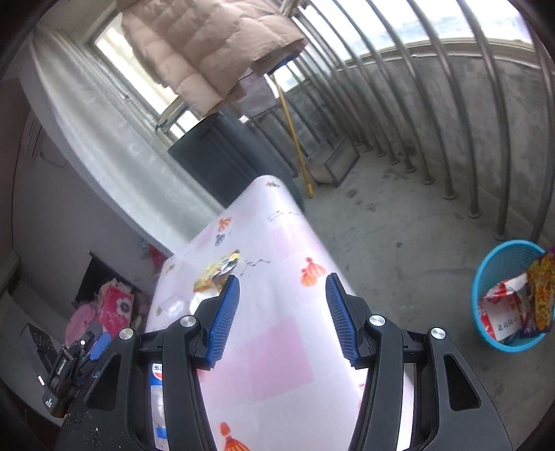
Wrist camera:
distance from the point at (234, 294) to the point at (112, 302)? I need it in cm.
241.7 centimetres
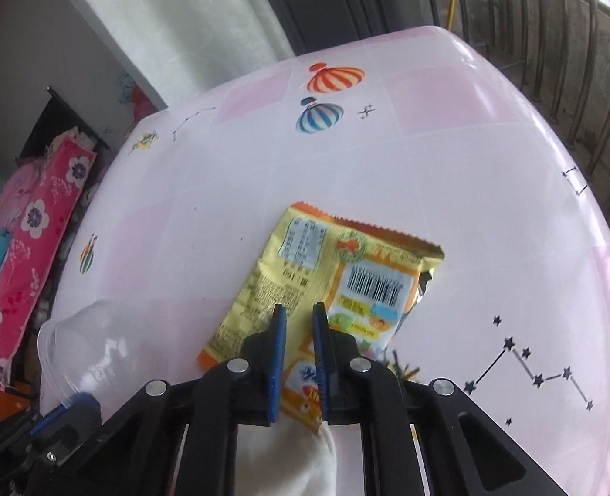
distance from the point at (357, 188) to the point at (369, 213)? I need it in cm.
2.3 centimetres
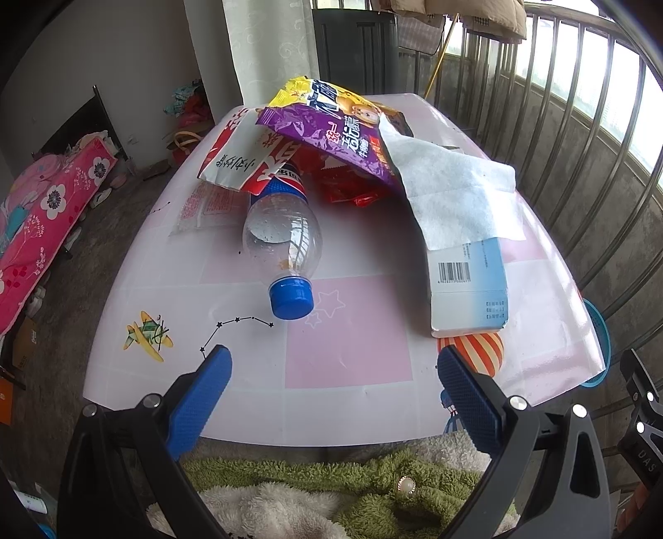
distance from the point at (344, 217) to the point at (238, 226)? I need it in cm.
12.4 centimetres
